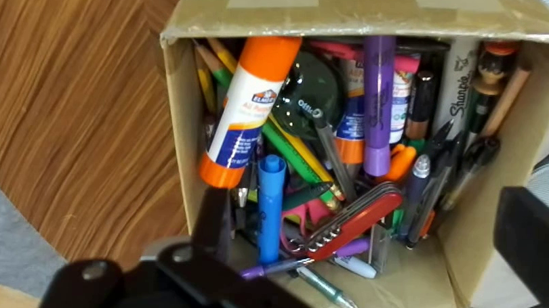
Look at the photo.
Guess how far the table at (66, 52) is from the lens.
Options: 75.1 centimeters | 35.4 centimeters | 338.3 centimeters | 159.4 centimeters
35.4 centimeters
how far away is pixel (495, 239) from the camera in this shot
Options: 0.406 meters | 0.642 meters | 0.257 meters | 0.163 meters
0.163 meters
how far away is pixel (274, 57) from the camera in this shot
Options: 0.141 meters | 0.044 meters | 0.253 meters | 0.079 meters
0.253 meters
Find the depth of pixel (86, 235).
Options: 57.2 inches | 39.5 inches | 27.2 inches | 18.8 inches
18.8 inches
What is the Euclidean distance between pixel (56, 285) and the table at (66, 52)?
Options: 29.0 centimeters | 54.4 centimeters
29.0 centimeters
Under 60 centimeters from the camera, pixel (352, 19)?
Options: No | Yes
Yes
